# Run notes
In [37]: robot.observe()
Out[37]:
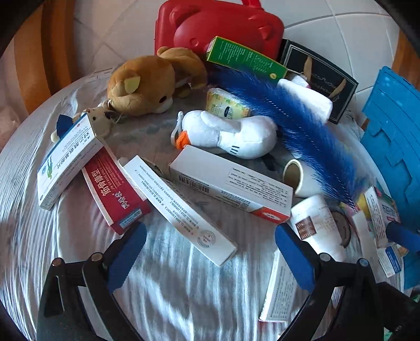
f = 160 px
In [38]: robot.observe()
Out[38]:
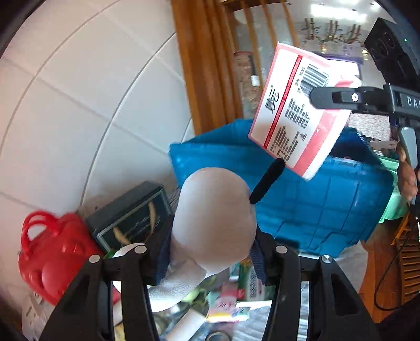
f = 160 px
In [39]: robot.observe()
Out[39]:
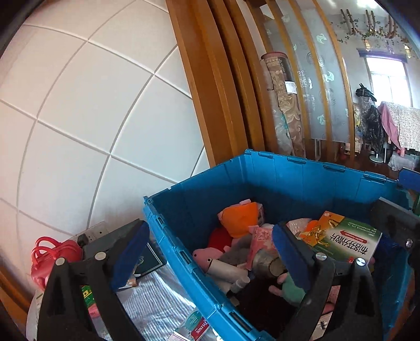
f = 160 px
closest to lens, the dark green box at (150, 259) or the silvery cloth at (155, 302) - the silvery cloth
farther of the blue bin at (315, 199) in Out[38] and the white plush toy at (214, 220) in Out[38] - the blue bin
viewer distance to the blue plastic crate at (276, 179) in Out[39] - 0.49 m
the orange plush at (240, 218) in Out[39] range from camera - 0.46 m
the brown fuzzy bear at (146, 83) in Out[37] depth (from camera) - 0.17 m
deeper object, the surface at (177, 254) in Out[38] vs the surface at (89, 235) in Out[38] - the surface at (89, 235) in Out[38]
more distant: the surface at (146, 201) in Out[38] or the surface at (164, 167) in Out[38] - the surface at (164, 167) in Out[38]
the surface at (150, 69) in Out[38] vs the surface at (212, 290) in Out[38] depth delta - 0.31 m
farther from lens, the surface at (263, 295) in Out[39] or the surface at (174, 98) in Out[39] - the surface at (174, 98) in Out[39]
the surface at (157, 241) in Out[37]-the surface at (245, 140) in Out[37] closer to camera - the surface at (157, 241) in Out[37]
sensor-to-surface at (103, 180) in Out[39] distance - 0.58 m
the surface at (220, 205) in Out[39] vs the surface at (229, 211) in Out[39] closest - the surface at (229, 211) in Out[39]
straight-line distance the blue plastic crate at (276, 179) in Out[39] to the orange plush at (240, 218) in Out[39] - 0.17 m
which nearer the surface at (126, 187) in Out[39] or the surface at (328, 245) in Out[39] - the surface at (328, 245) in Out[39]
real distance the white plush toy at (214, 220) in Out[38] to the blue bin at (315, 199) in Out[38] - 0.26 m
